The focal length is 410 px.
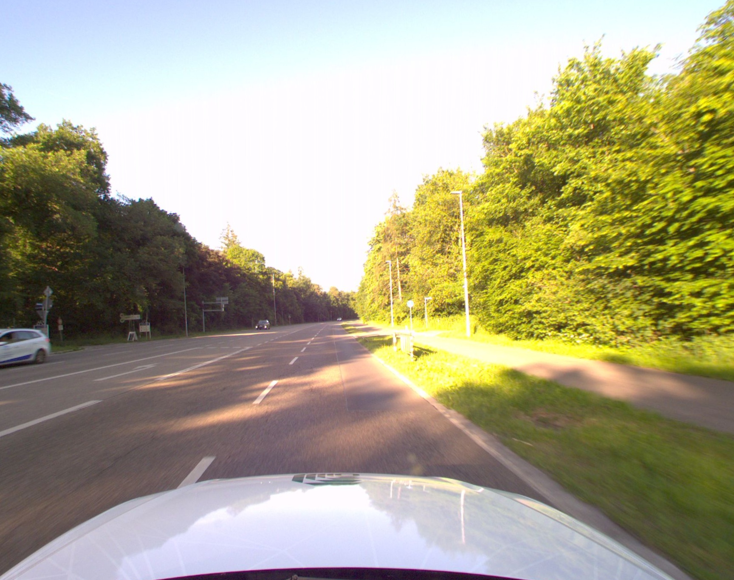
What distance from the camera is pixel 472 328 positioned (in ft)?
90.5

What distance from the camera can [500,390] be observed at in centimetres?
927

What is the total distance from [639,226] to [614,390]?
214 inches

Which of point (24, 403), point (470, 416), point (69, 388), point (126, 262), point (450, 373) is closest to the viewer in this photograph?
point (470, 416)

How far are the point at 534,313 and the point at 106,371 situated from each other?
50.6 ft

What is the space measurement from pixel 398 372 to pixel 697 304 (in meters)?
7.14

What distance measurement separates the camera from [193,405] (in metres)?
7.20

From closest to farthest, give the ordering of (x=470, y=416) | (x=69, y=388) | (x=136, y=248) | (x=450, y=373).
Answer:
1. (x=470, y=416)
2. (x=69, y=388)
3. (x=450, y=373)
4. (x=136, y=248)

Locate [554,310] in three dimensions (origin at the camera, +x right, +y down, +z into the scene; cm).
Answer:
(698, 81, 1651)

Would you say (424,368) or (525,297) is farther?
(525,297)

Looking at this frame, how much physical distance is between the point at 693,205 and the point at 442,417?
7.89 metres

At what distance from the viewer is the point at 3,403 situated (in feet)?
23.8

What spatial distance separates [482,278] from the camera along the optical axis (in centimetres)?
2650

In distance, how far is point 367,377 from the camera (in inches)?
437

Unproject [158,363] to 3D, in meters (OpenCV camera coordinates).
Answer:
(-8.23, 2.82, 15.16)

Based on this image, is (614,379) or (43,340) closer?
(614,379)

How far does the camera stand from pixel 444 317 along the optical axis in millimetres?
43549

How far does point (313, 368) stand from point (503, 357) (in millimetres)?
6494

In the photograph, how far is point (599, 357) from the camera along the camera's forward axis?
41.4 feet

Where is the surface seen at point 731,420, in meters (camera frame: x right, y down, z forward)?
(4.96, 1.80, 6.20)

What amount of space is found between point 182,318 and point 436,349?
4243cm

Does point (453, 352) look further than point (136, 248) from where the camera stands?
No

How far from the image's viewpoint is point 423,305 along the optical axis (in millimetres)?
45942
